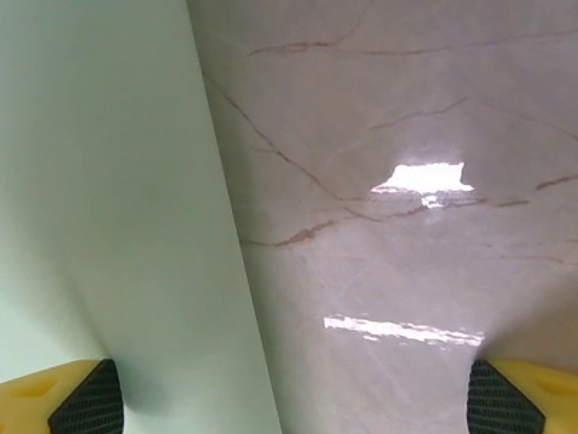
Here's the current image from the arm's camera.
I'd like the distance from the camera to the spot at (x=81, y=0). Reply in plain English. I'd say 6.3 centimetres.
Taking depth into account, what's the distance between the spot at (x=81, y=0) and the spot at (x=473, y=201)? Reply in plain English. Roughly 5.5 centimetres.
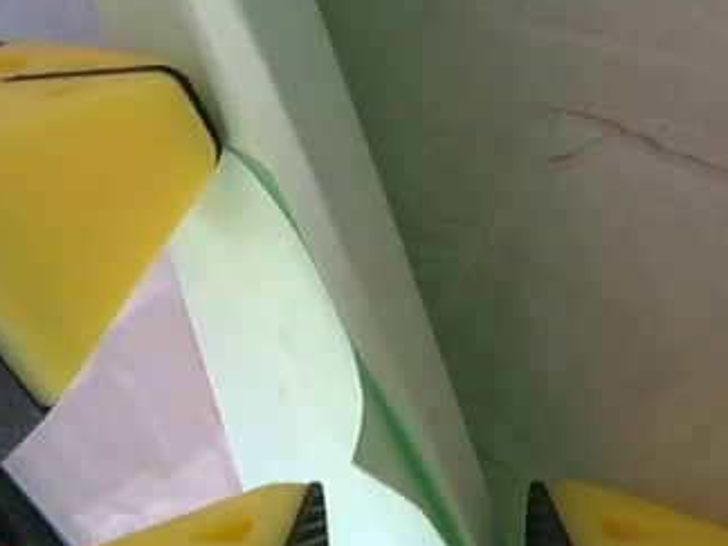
I'd like the distance from the camera to the spot at (x=684, y=529). Reply in plain English. I'd say 7.7 centimetres.
Taking depth into account, what's the distance between the spot at (x=398, y=138) and the spot at (x=167, y=34)? Reply in plain English. Roughly 4.2 centimetres.
